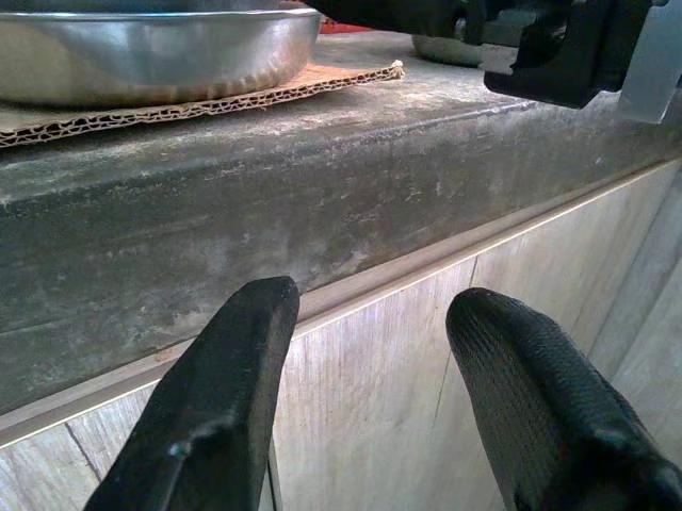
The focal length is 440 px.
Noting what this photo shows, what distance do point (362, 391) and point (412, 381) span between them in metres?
0.052

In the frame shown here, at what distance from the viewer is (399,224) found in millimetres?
222

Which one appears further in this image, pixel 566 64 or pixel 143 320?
pixel 143 320

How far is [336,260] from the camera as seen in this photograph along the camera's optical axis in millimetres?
209

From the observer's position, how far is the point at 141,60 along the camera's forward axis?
15.2cm

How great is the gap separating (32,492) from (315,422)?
14.0cm

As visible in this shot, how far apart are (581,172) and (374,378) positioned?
0.213m

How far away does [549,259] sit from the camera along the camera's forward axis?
35.4 centimetres

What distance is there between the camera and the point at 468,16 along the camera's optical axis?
12.3 centimetres

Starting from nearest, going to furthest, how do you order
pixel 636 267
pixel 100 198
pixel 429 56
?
pixel 100 198
pixel 429 56
pixel 636 267

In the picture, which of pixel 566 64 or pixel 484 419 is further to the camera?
pixel 566 64

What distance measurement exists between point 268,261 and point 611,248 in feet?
1.304

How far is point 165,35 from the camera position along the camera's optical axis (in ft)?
0.488

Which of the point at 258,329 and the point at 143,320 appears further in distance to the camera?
the point at 143,320

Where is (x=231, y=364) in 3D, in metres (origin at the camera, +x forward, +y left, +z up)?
(0.066, 0.017, -0.016)

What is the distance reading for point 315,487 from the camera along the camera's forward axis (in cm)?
30.5

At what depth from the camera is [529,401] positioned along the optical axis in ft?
0.218

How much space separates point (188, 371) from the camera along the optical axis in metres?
0.065

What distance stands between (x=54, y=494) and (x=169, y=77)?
174 millimetres

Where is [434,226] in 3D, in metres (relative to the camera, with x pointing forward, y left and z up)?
(0.242, -0.050, 0.017)

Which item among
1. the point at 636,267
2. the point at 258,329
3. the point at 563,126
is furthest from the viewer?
the point at 636,267

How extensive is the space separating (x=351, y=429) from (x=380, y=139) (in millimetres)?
200

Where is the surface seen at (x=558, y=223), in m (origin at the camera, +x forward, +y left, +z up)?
(0.331, -0.164, 0.026)
